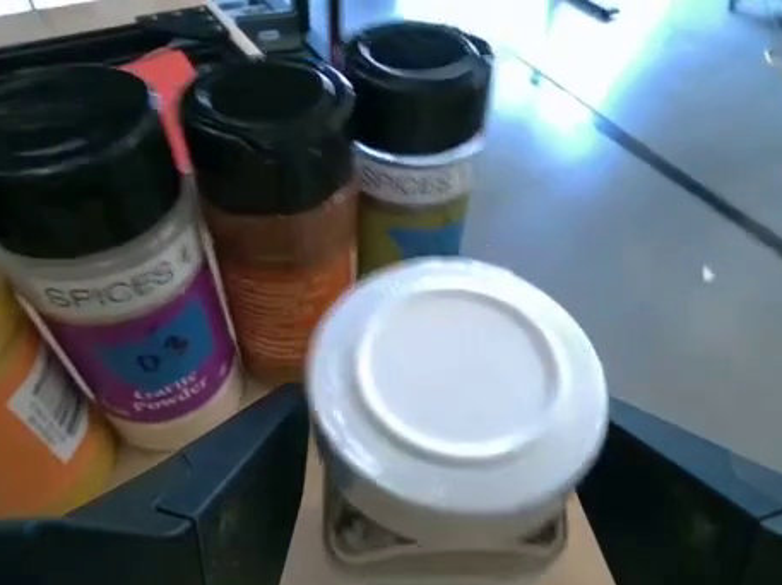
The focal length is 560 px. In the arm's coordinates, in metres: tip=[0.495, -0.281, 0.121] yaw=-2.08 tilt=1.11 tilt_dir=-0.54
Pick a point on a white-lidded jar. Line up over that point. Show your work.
White-lidded jar: at (454, 419)
Where the gripper would land: (440, 405)
Error right in the picture ≈ -0.003 m
Error up in the picture ≈ -0.020 m
Picture right, in the arm's axes = (cos(yaw), sin(yaw)) = (cos(-2.08), sin(-2.08)) = (-0.487, -0.873)
Picture up, in the arm's axes = (-sin(yaw), cos(yaw)) = (0.873, -0.487)
Move = error right · picture right + error up · picture up = -0.003 · (-0.487, -0.873) + (-0.020) · (0.873, -0.487) = (-0.016, 0.012) m
Target = tip + move = (0.495, -0.281) + (-0.016, 0.012) = (0.479, -0.269) m
Length of the move = √((-0.016)² + 0.012²) = 0.02000 m
Lined up already (within 0.02 m)? 0.02000 ≥ 0.02, so no
